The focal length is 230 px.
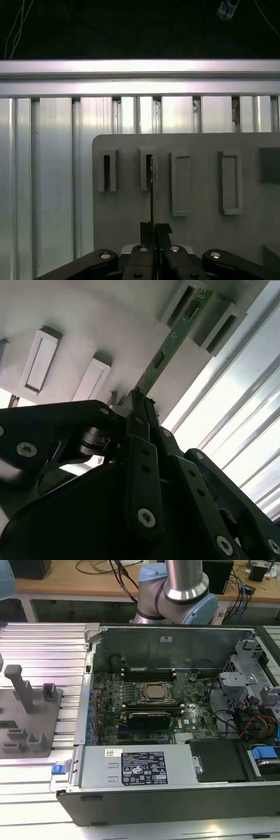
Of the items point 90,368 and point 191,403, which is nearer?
point 90,368

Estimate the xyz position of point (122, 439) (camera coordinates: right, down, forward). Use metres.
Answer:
(-0.009, 0.010, 0.117)

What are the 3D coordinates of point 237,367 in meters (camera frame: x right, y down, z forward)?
(0.088, -0.047, 0.215)

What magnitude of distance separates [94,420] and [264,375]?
18.3 cm

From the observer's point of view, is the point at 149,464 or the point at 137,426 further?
the point at 137,426

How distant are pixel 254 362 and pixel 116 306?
0.131 m

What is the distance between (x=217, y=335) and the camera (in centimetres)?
17.6

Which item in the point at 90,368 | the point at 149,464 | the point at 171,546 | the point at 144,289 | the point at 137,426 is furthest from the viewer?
the point at 90,368

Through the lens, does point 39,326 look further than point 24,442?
Yes

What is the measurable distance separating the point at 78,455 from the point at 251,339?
17.8 centimetres

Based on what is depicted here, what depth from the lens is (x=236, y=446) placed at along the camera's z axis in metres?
0.263

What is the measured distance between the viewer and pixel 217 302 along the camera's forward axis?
179mm

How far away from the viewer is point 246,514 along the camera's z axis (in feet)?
0.321

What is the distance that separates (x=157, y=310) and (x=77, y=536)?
17.0cm

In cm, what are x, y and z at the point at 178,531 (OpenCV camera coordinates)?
(1.3, 3.6, 7.6)

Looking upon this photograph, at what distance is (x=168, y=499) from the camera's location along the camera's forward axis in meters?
0.088

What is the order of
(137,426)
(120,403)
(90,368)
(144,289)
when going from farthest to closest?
(120,403) → (90,368) → (144,289) → (137,426)

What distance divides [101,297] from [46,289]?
4.2 centimetres

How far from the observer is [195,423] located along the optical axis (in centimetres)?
24.6

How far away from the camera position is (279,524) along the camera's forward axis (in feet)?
1.080

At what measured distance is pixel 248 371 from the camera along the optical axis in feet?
0.713

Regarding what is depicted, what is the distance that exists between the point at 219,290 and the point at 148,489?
165 mm

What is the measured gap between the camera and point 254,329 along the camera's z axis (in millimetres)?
199
